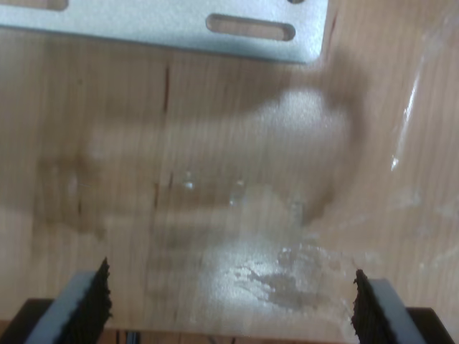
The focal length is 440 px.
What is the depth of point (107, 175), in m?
0.17
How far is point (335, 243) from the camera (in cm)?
19.1
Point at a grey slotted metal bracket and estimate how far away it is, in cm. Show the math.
Position in the image: (216, 29)
Opposite edges: (53, 31), (323, 31)
Span in pixels = 323 − 53 = 270 px
Actual span ≈ 9.8 cm
Depth = focal length × actual span / span in pixels = 440 × 9.8 / 270 = 16.0 cm
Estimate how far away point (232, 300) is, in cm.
19.2
